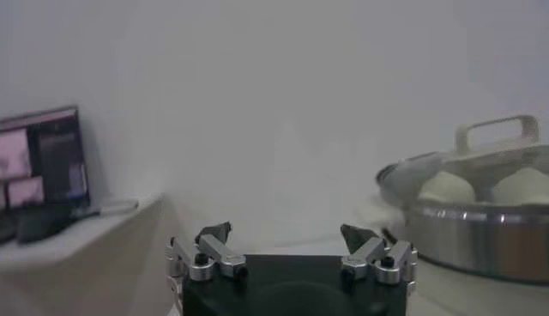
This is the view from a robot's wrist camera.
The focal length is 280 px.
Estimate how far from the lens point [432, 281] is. Approx. 12.4 inches
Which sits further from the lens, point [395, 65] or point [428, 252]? Point [395, 65]
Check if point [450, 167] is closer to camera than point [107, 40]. Yes
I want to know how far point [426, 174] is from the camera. Approx. 18.7 inches
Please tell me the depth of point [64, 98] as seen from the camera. Approx. 29.0 inches
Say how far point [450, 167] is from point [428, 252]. Approx. 9.0 inches
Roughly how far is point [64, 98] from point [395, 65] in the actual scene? Approx. 33.6 inches
